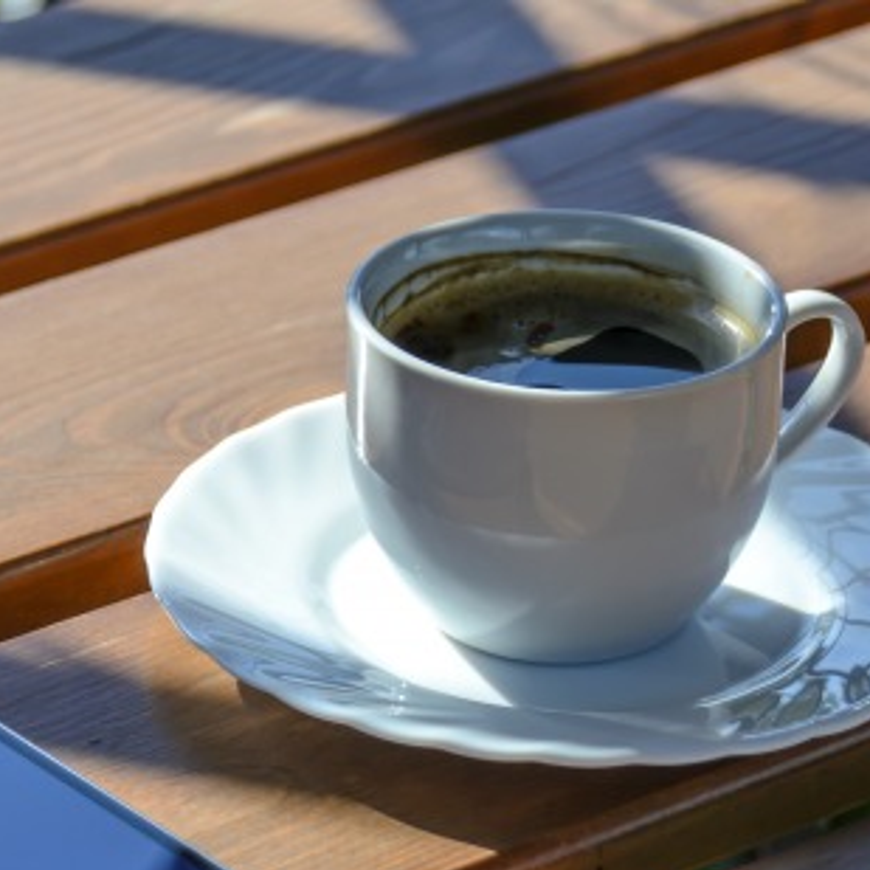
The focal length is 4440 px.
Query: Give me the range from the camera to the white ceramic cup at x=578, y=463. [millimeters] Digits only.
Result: 769
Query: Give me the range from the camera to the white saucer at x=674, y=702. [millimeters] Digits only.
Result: 786
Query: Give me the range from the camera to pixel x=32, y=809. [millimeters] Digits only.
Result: 772
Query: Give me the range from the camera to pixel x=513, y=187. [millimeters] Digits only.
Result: 1004
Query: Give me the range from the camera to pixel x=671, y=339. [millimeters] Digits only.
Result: 805
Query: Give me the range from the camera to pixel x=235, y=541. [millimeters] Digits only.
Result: 832
